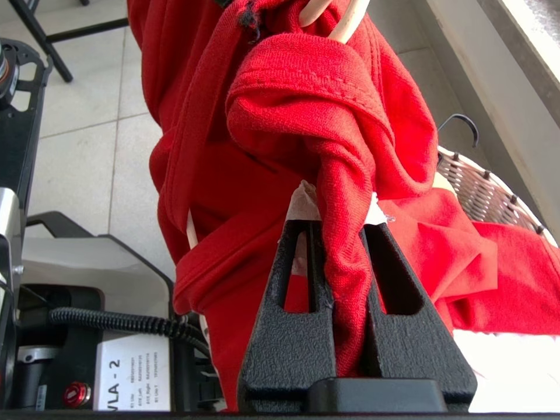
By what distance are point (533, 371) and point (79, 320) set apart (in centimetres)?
49.7

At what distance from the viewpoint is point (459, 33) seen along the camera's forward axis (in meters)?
0.803

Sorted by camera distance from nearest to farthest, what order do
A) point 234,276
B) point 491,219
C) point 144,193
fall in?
1. point 234,276
2. point 491,219
3. point 144,193

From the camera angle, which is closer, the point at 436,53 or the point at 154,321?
the point at 154,321

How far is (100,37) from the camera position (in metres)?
1.259

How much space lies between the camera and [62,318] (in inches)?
19.77

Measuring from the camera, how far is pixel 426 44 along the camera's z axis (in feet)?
3.474

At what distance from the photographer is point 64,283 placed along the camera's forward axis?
54.3 cm

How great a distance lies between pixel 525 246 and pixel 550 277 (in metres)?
0.031

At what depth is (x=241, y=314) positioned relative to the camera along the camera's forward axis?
146mm

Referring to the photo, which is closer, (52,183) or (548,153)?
(548,153)

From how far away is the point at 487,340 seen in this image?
276 mm

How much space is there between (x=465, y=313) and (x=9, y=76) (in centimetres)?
62.1

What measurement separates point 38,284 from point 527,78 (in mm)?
794

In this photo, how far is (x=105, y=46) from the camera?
1229 mm

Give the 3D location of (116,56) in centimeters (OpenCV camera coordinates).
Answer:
(-50.4, -47.5, 119.8)

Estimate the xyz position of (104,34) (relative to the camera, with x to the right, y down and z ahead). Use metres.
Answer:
(-0.572, -0.574, 1.265)

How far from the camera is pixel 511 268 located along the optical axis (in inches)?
11.77

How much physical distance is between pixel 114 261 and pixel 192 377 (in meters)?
0.198

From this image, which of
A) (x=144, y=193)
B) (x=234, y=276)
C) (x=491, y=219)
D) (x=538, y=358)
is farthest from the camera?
(x=144, y=193)

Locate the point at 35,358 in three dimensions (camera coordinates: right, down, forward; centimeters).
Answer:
(-32.4, 19.8, 51.7)

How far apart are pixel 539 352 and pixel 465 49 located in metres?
0.716
